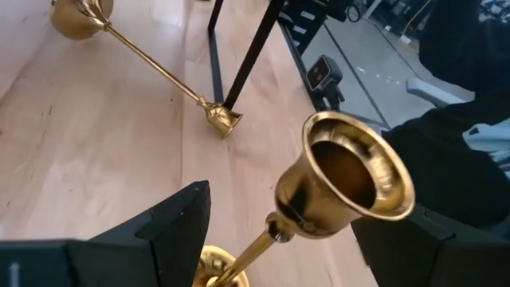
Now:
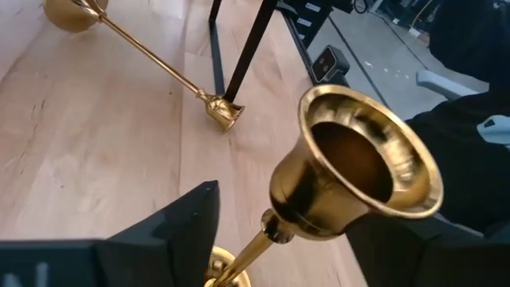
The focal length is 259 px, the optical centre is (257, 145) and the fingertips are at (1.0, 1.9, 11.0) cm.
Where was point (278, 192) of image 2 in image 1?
[283, 198]
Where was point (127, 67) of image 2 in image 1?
[130, 74]
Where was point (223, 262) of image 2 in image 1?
[222, 261]
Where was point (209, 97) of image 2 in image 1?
[210, 105]
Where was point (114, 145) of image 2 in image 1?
[119, 150]
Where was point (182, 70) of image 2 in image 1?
[183, 78]
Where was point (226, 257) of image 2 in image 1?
[225, 256]
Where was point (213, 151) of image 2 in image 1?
[213, 157]
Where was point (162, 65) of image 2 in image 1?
[163, 73]
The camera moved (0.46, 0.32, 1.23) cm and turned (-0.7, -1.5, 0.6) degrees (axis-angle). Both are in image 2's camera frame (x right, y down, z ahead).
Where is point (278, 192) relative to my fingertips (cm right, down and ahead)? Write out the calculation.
Match in image 1: (283, 198)
Lens distortion: small, but the parallax is too slight for a reliable depth
Estimated depth ≈ 7.5 cm
Right of the camera = (x − centre x) × depth / focal length = (278 − 257) × 7.5 / 259 = 0.6 cm
Down from the camera = (y − centre y) × depth / focal length = (192 − 145) × 7.5 / 259 = 1.4 cm
Offset = (right, down, depth) − fingertips = (0.6, 1.4, 7.5) − (1.0, 1.9, 11.0) = (-0.4, -0.5, -3.5) cm
Would closing now pinch that exact spot? maybe
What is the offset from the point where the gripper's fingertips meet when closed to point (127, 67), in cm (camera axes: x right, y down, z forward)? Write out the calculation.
Match in image 1: (130, 74)
Lens distortion: small
Without the rotation = (130, 74) rotated by (0.7, 1.5, -0.6) degrees = (137, 73)
Disparity in x = 137 − 127 = 10 px
Pixels from centre = 137 − 257 = -120 px
Depth = (focal length × move right − pixels from centre × move ahead) / disparity = (259 × 0.46 − (-120) × 1.23) / 10 = (119.14 − (-147.6)) / 10 = 266.74 / 10 = 26.7 cm
Right of the camera ≈ -13.5 cm
Down from the camera ≈ -8.2 cm
Offset = (right, down, depth) − fingertips = (-13.5, -8.2, 26.7) − (1.0, 1.9, 11.0) = (-14.5, -10.1, 15.7) cm
Would closing now pinch that exact spot? no
